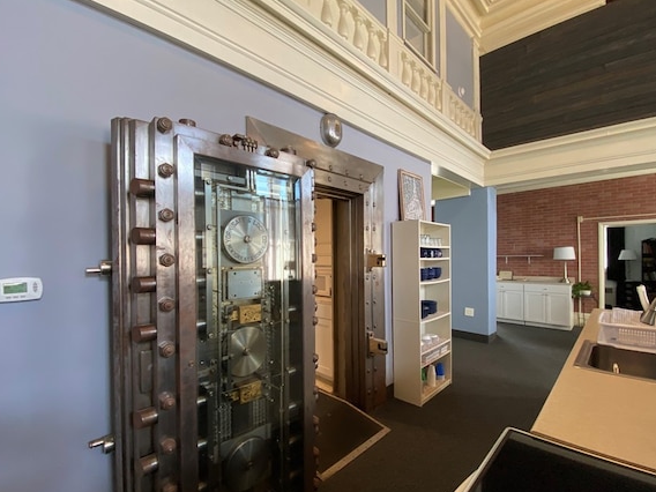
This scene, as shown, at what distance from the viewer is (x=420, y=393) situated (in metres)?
2.73

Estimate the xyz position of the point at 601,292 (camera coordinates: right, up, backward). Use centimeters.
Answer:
(503, -87, -573)

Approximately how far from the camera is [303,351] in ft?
4.90

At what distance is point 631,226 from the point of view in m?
6.46

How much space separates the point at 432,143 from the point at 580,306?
4.97m

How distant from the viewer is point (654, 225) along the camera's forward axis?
6.25 meters

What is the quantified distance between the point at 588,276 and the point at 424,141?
16.2 ft

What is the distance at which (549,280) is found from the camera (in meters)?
6.08

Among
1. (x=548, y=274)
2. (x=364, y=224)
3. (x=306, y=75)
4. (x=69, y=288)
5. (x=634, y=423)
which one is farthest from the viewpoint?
(x=548, y=274)

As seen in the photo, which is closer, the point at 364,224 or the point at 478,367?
the point at 364,224

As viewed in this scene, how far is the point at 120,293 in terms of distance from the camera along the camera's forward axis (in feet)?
3.66

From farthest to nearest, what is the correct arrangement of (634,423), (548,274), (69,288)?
(548,274)
(69,288)
(634,423)

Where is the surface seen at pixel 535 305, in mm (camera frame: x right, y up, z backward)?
(3868, -1123, -5768)

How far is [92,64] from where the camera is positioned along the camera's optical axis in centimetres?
128

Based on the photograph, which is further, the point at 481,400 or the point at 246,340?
the point at 481,400

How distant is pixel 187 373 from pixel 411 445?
182 cm

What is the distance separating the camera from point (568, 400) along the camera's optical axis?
1065 millimetres

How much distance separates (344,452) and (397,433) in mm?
466

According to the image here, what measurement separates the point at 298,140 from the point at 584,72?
427cm

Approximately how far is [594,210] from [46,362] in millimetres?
7749

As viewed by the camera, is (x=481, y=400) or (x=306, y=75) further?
(x=481, y=400)

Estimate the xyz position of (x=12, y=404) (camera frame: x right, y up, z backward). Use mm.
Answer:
(-1117, -562, -1041)

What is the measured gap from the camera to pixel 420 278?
2.92 meters
